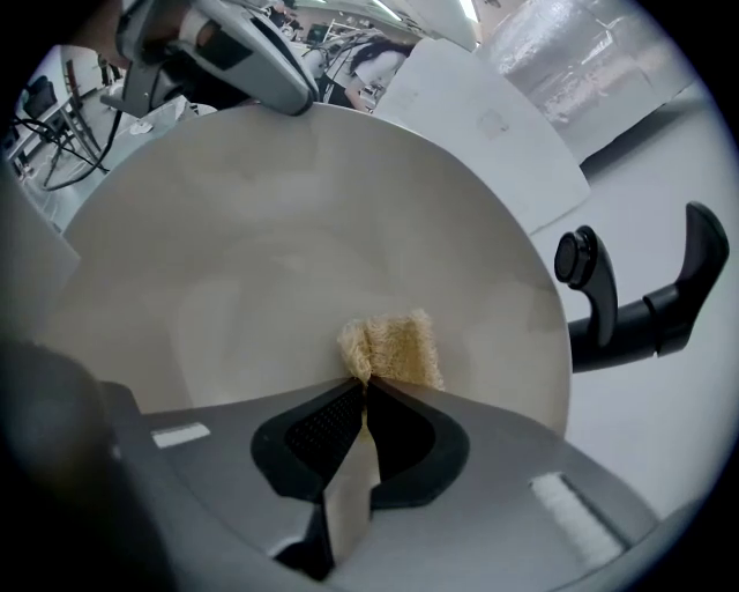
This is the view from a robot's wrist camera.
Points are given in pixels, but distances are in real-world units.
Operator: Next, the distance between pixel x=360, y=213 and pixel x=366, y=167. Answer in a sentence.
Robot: From pixel x=360, y=213 to pixel x=366, y=167 it is 1.4 inches.
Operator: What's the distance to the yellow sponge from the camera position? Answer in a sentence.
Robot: The distance between the lens and the yellow sponge is 4.6 inches.
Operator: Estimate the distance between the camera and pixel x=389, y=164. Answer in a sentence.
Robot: Measured from the camera, pixel x=389, y=164 is 4.3 inches away.
